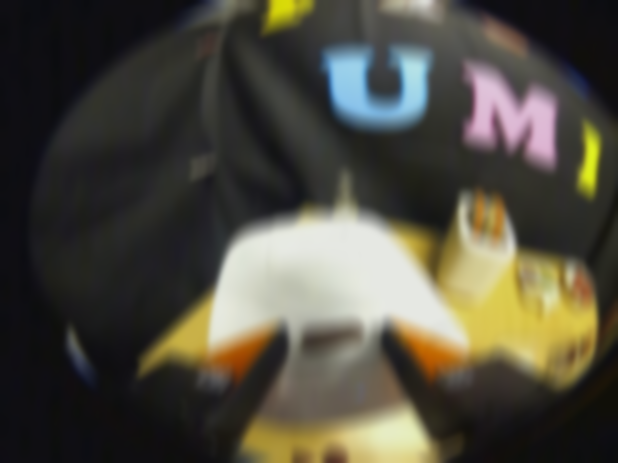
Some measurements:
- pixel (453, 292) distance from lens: 32.2 centimetres
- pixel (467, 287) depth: 29.7 centimetres
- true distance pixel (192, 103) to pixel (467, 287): 106.7 centimetres
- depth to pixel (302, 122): 56.8 centimetres
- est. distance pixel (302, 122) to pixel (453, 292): 66.4 centimetres
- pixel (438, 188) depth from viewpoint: 51.3 centimetres
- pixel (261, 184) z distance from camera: 77.5 centimetres
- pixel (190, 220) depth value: 75.0 centimetres
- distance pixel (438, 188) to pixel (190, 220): 90.5 centimetres
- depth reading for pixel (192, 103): 55.6 centimetres
